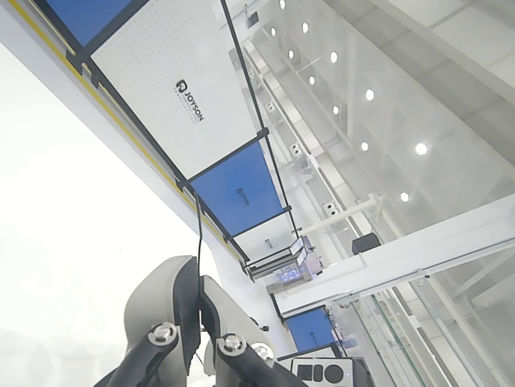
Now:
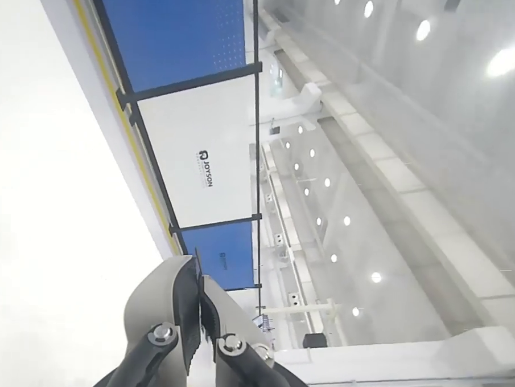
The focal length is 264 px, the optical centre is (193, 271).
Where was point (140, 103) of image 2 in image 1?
[95, 56]
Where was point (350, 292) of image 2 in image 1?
[393, 177]
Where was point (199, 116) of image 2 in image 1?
[163, 43]
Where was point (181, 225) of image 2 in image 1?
[187, 176]
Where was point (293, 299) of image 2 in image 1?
[329, 209]
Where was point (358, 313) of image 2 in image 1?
[408, 197]
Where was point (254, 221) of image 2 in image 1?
[262, 140]
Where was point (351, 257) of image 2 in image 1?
[386, 137]
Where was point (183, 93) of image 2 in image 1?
[136, 24]
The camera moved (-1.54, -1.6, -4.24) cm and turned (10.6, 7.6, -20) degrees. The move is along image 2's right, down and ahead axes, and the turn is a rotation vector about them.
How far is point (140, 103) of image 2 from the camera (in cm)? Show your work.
Match in image 1: (95, 56)
Lens distortion: too large to triangulate
Depth ≈ 192.8 cm
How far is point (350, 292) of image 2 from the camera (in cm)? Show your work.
Match in image 1: (393, 177)
Lens distortion: small
Corrected for the turn = (393, 177) rotated by (-10.6, -7.6, 20) degrees = (349, 293)
Shift in x = 349 - 350 = -1 px, too small to triangulate
Depth ≈ 413.1 cm
